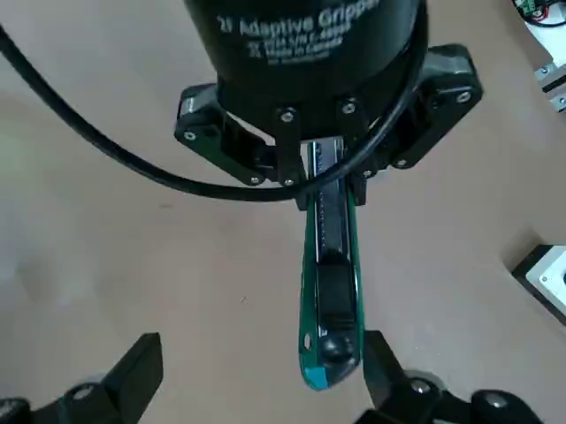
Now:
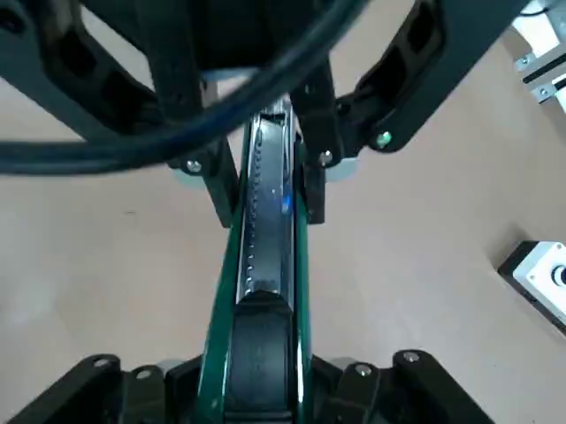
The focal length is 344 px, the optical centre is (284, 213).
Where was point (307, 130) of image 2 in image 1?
moved
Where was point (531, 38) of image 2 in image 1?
[551, 49]
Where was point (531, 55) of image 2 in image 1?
[550, 65]
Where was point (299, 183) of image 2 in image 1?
moved
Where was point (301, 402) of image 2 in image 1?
moved
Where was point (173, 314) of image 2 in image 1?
[200, 302]
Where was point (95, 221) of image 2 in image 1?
[131, 213]
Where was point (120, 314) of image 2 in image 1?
[152, 299]
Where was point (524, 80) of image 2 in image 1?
[544, 89]
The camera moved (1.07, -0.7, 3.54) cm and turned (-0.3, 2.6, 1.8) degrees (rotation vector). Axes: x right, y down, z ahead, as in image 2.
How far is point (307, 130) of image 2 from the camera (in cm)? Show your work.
Match in image 1: it moved, so can't triangulate
Depth ≈ 11.1 cm
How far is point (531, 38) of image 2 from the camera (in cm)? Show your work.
Match in image 1: (551, 49)
Lens distortion: small
Corrected for the turn = (551, 49) rotated by (0.3, -2.6, -1.8) degrees = (522, 44)
Parallax in x = 522 − 531 = -9 px, too small to triangulate
Depth ≈ 55.3 cm
